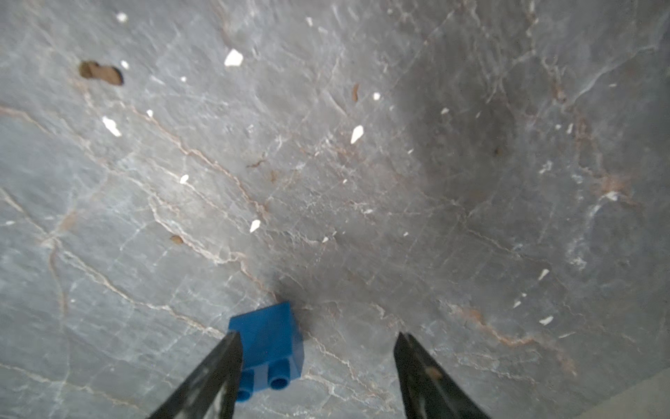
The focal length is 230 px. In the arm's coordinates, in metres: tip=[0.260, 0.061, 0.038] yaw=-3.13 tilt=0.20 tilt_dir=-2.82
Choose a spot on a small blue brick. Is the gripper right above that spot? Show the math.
Small blue brick: at (273, 354)
Where the gripper would land: (313, 289)
Gap right in the picture ≈ -0.020 m
Gap up in the picture ≈ -0.008 m
Picture right, in the arm's axes = (cos(yaw), sin(yaw)) = (cos(-3.13), sin(-3.13)) = (-1.000, -0.012)
Picture up, in the arm's axes = (-sin(yaw), cos(yaw)) = (0.012, -1.000)
Move = gap right · picture right + gap up · picture up = -0.020 · (-1.000, -0.012) + (-0.008) · (0.012, -1.000) = (0.020, 0.008) m
New position = tip + move = (0.260, 0.061) + (0.020, 0.008) = (0.280, 0.069) m
Length of the move = √(0.020² + 0.008²) = 0.022 m
Lined up (within 0.02 m)? 0.022 ≥ 0.02, so no
